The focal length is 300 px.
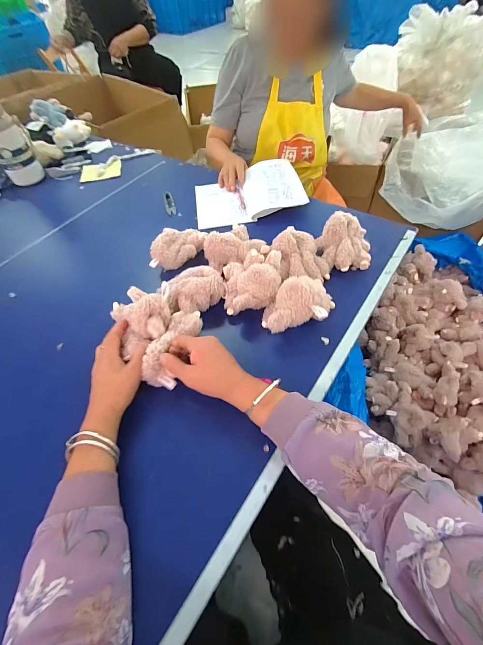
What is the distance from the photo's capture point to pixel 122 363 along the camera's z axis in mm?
447

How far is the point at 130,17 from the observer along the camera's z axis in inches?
70.63

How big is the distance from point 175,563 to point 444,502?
0.293 meters

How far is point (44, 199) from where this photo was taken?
2.979 feet

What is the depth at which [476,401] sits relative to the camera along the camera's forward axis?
2.658 feet

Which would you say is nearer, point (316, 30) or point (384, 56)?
point (316, 30)

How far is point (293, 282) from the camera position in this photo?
48.1 cm

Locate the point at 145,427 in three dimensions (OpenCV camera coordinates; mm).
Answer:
(-139, 151, 431)

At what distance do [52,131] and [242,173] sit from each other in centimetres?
75.6

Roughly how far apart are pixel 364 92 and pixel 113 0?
1750 mm

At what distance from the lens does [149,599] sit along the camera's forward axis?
32.6 cm

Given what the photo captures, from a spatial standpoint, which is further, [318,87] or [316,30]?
[318,87]

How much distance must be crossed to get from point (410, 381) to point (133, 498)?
0.822 metres

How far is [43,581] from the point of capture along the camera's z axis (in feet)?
0.933

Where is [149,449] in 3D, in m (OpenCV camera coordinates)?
(-0.128, 0.176, 0.415)

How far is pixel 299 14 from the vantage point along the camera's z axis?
741 mm

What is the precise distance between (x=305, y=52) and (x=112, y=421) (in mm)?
1004

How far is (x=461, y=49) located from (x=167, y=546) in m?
2.158

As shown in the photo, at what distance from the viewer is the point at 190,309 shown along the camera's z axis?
20.54 inches

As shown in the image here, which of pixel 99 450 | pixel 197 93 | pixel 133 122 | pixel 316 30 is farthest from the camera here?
pixel 197 93

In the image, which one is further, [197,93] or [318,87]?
[197,93]

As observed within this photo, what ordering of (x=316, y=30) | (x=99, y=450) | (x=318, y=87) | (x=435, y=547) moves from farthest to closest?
(x=318, y=87), (x=316, y=30), (x=99, y=450), (x=435, y=547)

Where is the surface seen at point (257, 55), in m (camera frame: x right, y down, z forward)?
(0.042, -0.709, 0.794)
